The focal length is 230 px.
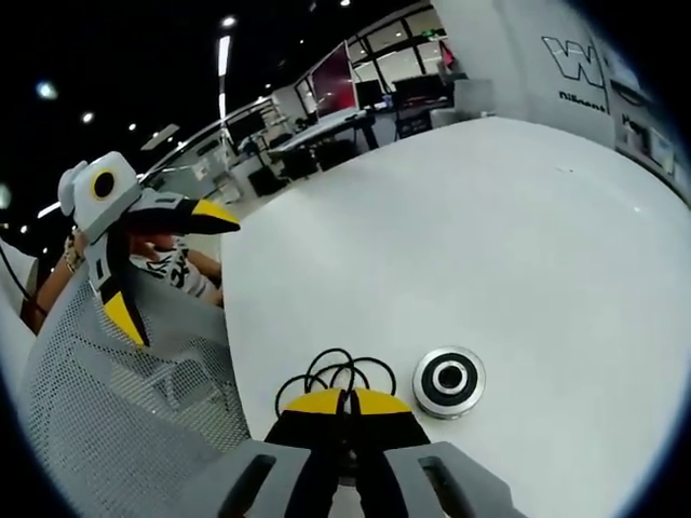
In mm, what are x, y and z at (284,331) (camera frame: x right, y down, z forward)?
(-57, 51, 195)

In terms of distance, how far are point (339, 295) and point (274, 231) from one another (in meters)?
0.214

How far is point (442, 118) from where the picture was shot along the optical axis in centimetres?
158.0

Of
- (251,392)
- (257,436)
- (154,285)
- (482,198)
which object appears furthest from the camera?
(482,198)

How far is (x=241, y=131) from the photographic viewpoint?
2.722 m

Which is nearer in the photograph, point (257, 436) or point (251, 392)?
point (257, 436)

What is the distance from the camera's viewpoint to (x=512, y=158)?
322mm

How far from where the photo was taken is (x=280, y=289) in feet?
0.791

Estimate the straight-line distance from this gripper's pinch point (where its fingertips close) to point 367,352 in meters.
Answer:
0.033

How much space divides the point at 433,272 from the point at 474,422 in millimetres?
128

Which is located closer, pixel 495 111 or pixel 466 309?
pixel 466 309

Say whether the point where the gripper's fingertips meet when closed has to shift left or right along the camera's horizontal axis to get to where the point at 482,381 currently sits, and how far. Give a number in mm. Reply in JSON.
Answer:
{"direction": "right", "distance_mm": 69}

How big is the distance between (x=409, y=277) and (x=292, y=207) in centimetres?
30.7

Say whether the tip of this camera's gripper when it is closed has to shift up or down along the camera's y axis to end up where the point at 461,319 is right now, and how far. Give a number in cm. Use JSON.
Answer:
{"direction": "up", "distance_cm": 3.0}

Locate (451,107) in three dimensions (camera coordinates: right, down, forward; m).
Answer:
(0.989, -1.602, 1.570)

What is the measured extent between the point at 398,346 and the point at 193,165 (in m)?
5.873

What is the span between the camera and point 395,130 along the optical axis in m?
1.733

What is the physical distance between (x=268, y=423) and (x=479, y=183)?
1.239ft

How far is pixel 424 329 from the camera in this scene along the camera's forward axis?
15.4 centimetres

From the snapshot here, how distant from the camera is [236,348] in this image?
199 millimetres

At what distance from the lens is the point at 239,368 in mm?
179

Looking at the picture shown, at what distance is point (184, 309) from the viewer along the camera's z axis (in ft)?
0.693

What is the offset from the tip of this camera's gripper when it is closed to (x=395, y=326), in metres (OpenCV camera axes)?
(0.031, -0.024, 0.039)

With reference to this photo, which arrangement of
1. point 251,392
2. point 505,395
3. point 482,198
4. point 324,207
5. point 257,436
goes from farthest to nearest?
point 324,207 > point 482,198 > point 251,392 > point 257,436 > point 505,395

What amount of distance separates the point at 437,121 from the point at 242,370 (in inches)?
90.81

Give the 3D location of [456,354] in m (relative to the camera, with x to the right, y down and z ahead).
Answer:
(0.061, 0.045, 0.113)

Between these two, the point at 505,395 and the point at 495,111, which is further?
the point at 495,111
